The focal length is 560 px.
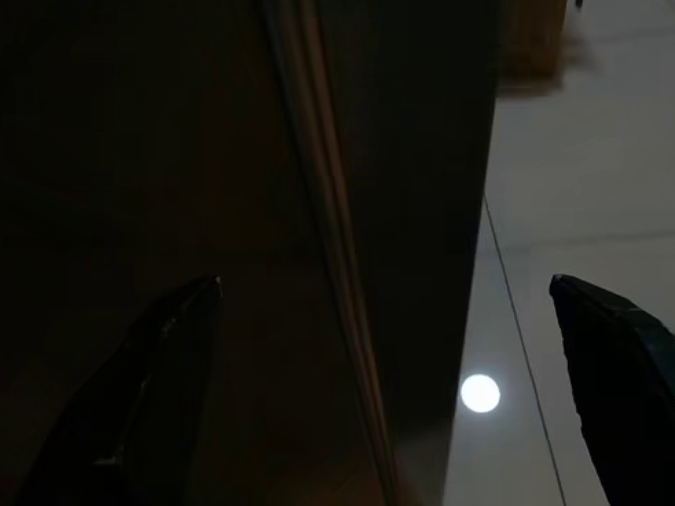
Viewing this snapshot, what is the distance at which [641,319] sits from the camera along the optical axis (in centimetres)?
8.4

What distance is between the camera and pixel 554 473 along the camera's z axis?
2.335 feet

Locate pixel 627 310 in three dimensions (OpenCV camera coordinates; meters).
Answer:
(0.047, 0.009, 0.089)

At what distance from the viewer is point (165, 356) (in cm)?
8.2

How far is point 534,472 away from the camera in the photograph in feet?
2.348

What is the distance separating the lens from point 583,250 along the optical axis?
88.7 cm

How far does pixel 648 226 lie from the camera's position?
0.897m

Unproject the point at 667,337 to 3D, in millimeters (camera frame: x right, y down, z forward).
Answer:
(47, 12, 79)

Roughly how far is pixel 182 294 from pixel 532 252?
0.866 meters

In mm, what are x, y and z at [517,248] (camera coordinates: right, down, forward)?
(294, -8, 907)

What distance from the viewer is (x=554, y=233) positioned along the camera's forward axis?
0.912 meters

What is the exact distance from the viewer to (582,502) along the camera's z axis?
0.687 meters

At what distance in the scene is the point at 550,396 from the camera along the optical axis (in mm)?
768
